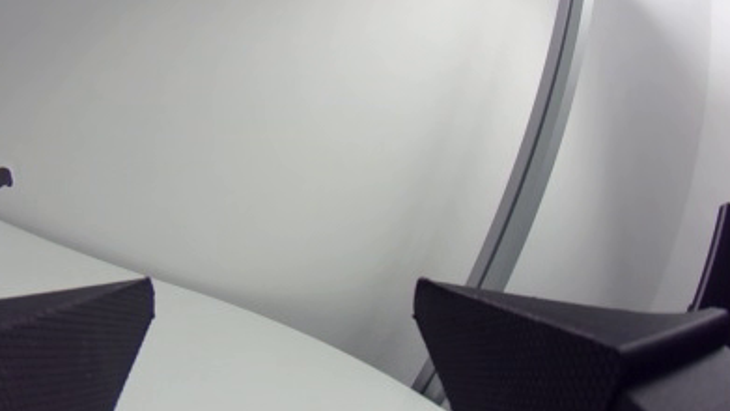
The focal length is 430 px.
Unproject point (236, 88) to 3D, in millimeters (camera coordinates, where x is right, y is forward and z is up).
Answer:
(-221, 696, 204)

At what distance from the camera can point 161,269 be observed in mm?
716

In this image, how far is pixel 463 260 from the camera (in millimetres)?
976

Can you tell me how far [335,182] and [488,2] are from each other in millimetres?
536

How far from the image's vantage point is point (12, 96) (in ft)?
1.75

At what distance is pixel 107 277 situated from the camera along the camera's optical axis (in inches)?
23.82

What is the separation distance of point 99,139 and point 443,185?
688 mm

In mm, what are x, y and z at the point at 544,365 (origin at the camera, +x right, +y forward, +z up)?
(32, 65, -27)

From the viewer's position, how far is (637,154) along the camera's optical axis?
1201mm

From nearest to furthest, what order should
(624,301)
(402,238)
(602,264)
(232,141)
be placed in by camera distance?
(232,141), (402,238), (602,264), (624,301)

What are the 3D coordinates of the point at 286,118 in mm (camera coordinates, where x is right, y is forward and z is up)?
(-139, 743, 156)

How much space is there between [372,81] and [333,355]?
51.3 cm

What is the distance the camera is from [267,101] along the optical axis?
2.374 feet

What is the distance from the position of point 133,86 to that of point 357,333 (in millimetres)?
678

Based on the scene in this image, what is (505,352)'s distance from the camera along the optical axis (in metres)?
0.08

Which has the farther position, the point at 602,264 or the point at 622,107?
the point at 602,264

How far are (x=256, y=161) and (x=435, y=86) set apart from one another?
0.40 m

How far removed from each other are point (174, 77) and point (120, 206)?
25.0cm

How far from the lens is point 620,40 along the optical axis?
107.1 centimetres

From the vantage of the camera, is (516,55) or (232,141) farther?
(516,55)

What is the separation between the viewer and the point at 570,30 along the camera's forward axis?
2.199 ft

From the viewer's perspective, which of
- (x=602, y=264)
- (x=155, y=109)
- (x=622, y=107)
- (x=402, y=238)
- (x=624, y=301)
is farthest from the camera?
(x=624, y=301)

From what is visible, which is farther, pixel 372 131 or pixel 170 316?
pixel 372 131
